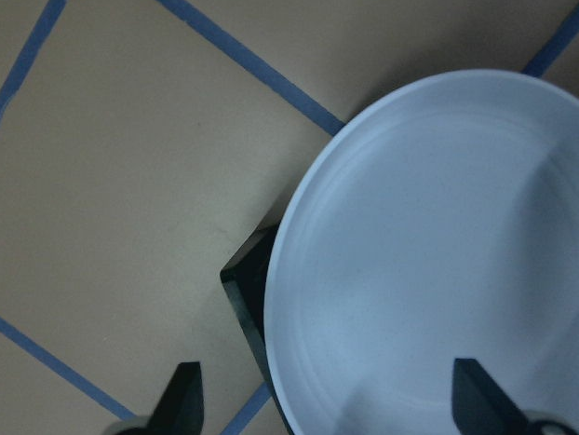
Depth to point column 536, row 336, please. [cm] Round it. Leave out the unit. 23
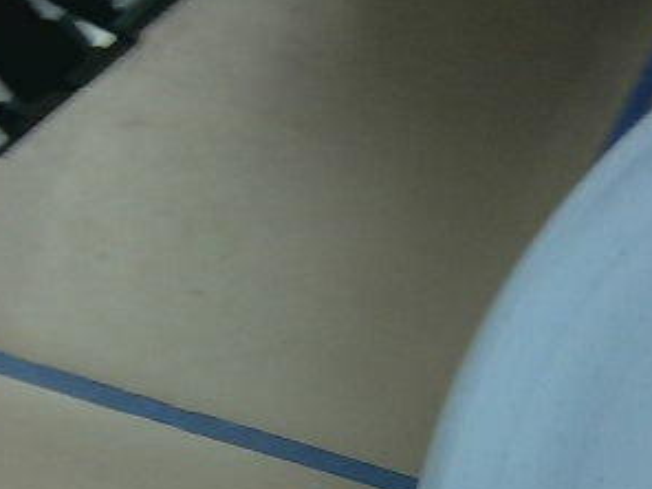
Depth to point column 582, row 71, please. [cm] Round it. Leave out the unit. 38
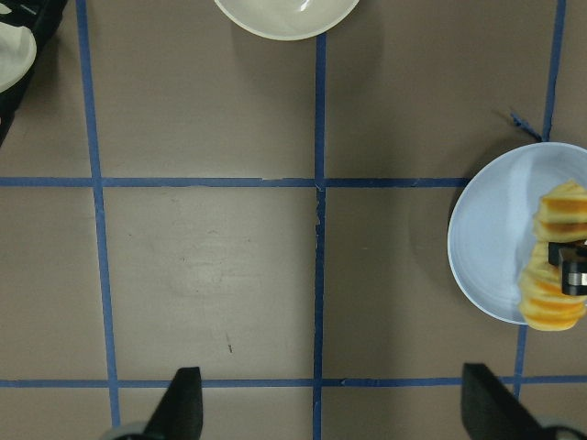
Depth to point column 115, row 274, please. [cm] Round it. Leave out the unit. 48
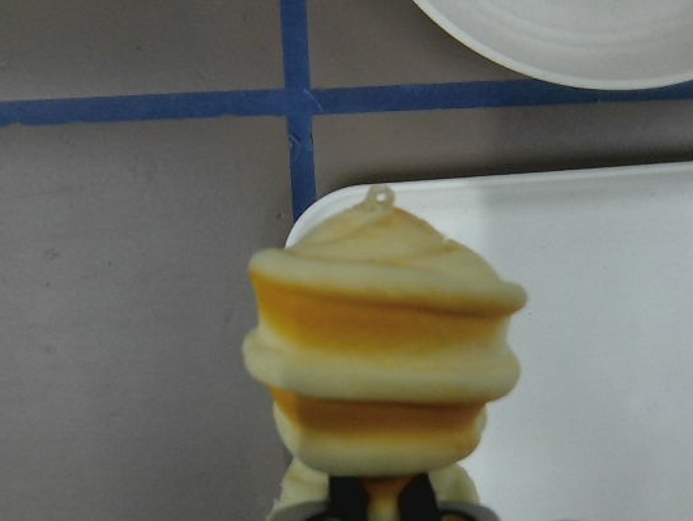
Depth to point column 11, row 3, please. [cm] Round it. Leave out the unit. 23
